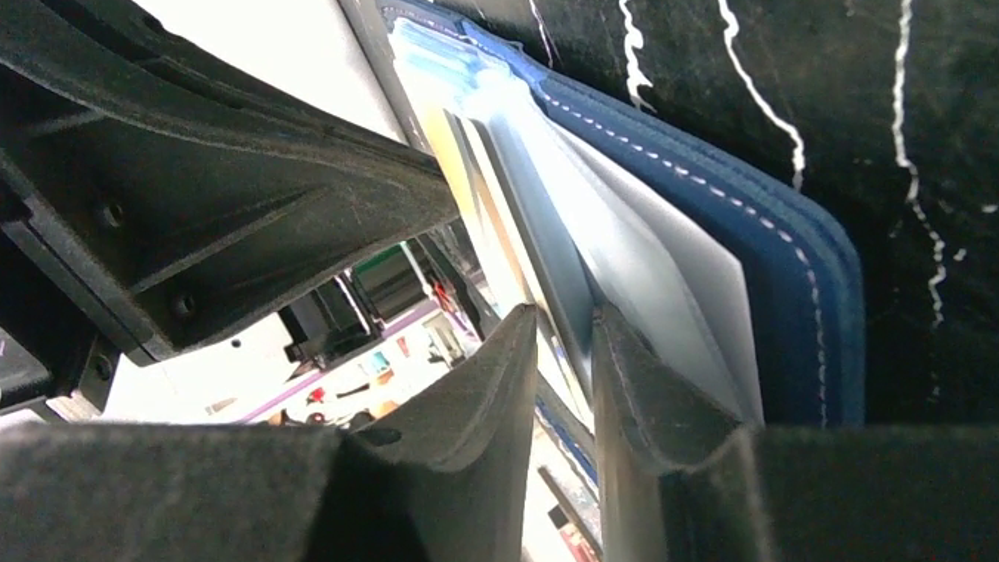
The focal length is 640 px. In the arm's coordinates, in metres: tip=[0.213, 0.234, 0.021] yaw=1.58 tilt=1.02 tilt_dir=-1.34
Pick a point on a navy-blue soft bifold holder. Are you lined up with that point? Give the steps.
Navy-blue soft bifold holder: pixel (763, 253)
Going straight down, the gripper lands at: (596, 291)
Gap right in the picture ~ 0.032 m
Gap up in the picture ~ 0.075 m
Picture right, in the arm's axes = (cos(yaw), sin(yaw)) = (cos(1.58), sin(1.58)) = (-0.009, 1.000)
Picture up, in the arm's axes = (-sin(yaw), cos(yaw)) = (-1.000, -0.009)
Move = gap right * picture right + gap up * picture up = 0.032 * (-0.009, 1.000) + 0.075 * (-1.000, -0.009) = (-0.075, 0.031) m
Target = tip + move = (0.213, 0.234) + (-0.075, 0.031) = (0.138, 0.265) m
Distance to move = sqrt((-0.075)**2 + 0.031**2) = 0.081 m
Lined up (within 0.02 m)? 0.081 >= 0.02, so no
